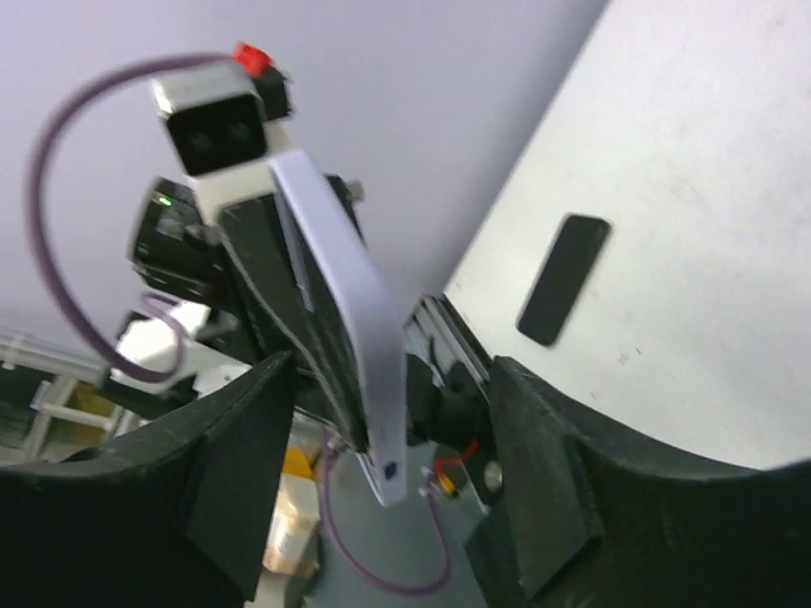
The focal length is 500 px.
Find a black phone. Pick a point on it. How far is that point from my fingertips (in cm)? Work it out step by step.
Where the fingertips would meet: pixel (393, 365), depth ≈ 14.9 cm
Black phone: pixel (581, 234), depth ≈ 53.9 cm
Forward = object depth - fingertip depth = 53.9 - 14.9 = 39.0 cm
Right of the fingertips ≈ 19.6 cm
Down from the fingertips ≈ -9.2 cm
Distance = √(forward² + right² + down²) = √(39.0² + 19.6² + (-9.2)²) = 44.6 cm
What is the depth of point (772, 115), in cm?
39.6
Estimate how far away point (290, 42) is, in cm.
63.8
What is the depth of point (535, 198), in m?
0.659
